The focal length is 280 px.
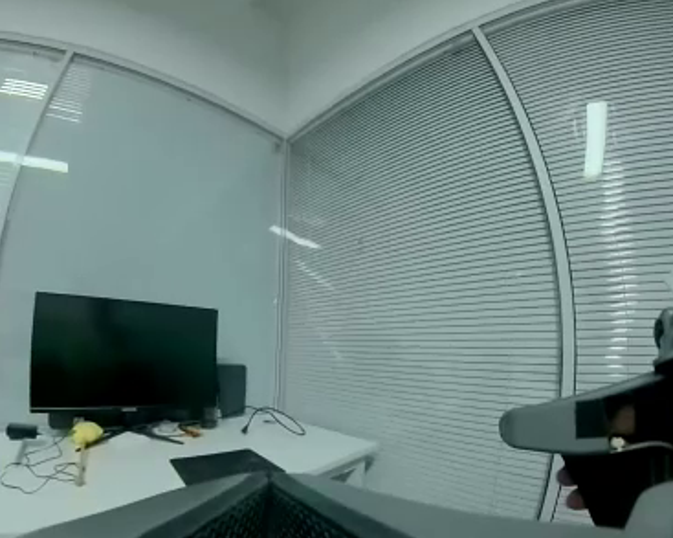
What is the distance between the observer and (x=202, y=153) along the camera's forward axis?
49.94 inches

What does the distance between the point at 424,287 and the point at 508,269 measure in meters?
0.29

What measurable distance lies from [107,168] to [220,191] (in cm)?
53.8

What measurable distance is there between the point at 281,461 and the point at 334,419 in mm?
480

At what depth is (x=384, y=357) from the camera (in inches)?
40.96

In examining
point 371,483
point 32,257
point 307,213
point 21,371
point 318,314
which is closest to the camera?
point 21,371

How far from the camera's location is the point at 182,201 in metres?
1.12

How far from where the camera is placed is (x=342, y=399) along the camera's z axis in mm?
1087

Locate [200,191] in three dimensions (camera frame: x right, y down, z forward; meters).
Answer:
(-0.613, -0.387, 1.213)

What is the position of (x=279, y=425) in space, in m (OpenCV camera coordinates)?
(-0.217, 0.640, 0.999)

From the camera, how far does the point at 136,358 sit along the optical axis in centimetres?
66.4

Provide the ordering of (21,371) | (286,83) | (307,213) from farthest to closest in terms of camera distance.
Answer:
(286,83) → (307,213) → (21,371)

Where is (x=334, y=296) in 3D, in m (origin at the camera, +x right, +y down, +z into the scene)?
(-0.007, 0.123, 1.263)

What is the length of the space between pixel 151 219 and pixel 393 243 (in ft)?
3.23

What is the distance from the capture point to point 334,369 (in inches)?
45.38

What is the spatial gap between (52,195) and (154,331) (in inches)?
26.14

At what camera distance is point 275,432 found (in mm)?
902

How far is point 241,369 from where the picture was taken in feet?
3.58

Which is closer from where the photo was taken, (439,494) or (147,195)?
(439,494)

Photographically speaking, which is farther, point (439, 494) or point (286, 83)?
point (286, 83)

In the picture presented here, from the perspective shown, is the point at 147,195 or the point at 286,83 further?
the point at 286,83

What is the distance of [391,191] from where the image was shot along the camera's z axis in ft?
3.98

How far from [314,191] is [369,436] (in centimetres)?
121.6
